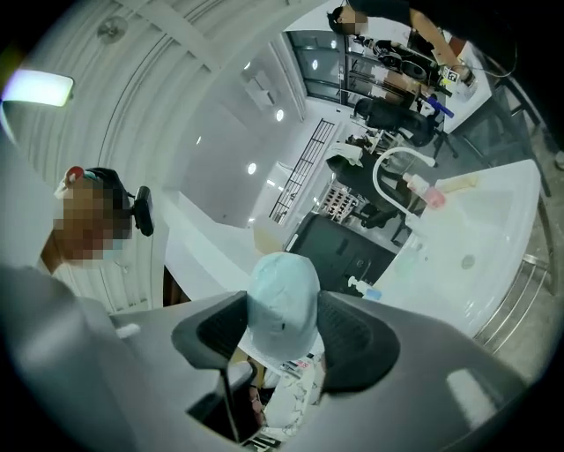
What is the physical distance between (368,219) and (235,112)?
5.041 metres

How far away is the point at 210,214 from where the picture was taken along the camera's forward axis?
519.4 cm

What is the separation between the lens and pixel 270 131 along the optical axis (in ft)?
16.772

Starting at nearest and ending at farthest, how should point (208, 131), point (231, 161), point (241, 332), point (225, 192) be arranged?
point (241, 332) < point (208, 131) < point (231, 161) < point (225, 192)

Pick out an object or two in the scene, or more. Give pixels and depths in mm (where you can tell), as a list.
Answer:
- pink bottle [418,189]
- blue pump bottle [363,289]: 497 mm
- soap [283,297]: 96 mm
- sink [493,237]
- curved white faucet [377,180]

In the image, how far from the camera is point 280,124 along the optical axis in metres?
5.235

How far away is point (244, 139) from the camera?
4.491 metres

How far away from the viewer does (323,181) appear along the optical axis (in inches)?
221.56

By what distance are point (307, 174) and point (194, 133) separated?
5.438 metres

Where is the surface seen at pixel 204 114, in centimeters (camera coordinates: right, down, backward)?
(-75.3, -107.7, -96.1)

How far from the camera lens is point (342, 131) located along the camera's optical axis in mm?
5113

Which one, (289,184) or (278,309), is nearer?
(278,309)

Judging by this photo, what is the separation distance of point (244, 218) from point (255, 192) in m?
1.450

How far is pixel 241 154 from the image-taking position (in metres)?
4.796

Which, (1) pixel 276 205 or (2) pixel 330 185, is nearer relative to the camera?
(2) pixel 330 185

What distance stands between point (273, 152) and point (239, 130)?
2.203m

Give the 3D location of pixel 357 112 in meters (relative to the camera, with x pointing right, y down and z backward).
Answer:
(0.780, -1.159, -1.015)

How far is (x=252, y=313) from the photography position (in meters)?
0.096
